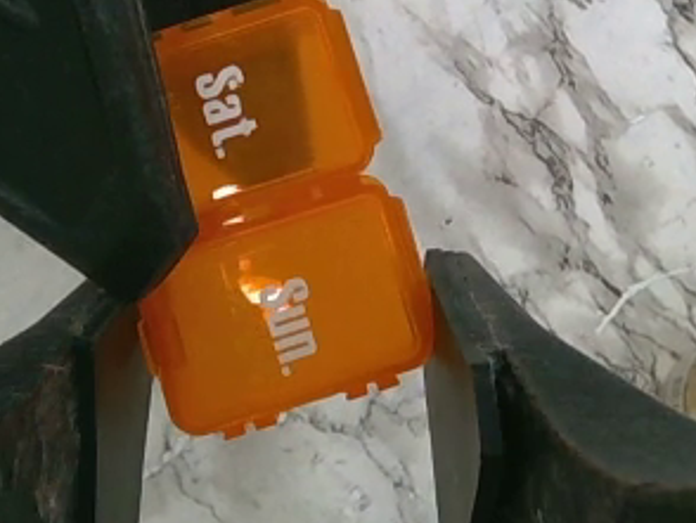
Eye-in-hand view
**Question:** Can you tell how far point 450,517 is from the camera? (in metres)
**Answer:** 0.127

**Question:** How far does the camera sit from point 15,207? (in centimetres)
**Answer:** 11.5

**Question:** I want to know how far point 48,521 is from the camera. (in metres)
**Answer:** 0.087

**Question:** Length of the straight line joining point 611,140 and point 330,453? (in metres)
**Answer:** 0.147

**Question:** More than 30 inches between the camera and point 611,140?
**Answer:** No

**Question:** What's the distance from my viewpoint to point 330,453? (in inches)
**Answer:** 11.6

